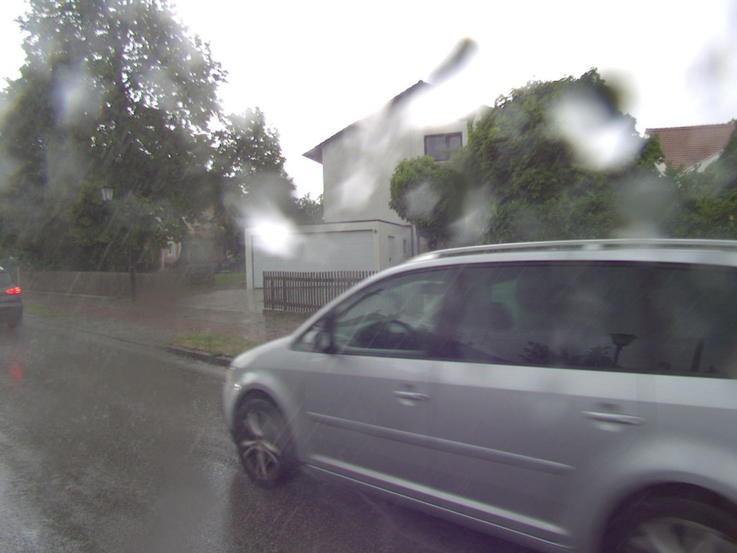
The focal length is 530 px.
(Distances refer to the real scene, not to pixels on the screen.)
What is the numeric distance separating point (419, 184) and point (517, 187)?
581 centimetres

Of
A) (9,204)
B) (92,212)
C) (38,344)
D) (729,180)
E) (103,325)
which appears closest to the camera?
(729,180)

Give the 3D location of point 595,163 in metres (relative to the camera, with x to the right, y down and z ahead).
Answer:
(3.80, -1.83, 8.72)

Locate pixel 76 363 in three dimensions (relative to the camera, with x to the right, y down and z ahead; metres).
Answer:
(-4.79, 1.39, 8.95)

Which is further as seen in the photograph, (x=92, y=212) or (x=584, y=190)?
(x=92, y=212)

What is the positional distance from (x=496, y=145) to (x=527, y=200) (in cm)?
114

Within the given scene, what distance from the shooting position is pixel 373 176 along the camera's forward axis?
27545 millimetres

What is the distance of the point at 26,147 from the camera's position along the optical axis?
26.2 meters

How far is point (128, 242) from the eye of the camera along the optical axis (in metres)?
23.4

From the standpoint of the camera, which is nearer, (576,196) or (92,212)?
(576,196)

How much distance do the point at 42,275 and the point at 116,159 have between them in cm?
927

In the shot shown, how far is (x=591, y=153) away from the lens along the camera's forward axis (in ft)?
28.7

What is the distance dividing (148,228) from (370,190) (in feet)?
35.2

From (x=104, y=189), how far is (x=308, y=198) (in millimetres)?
59420

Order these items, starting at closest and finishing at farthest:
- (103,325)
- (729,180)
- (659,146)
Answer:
(729,180) → (659,146) → (103,325)

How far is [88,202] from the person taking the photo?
922 inches

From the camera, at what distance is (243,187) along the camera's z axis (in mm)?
28542

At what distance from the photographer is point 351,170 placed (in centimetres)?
2788

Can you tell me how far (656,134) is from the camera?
9277 mm

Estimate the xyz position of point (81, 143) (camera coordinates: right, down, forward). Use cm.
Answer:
(-1176, -531, 2225)

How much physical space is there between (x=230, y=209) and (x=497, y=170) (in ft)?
63.2

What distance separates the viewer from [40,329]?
1360cm
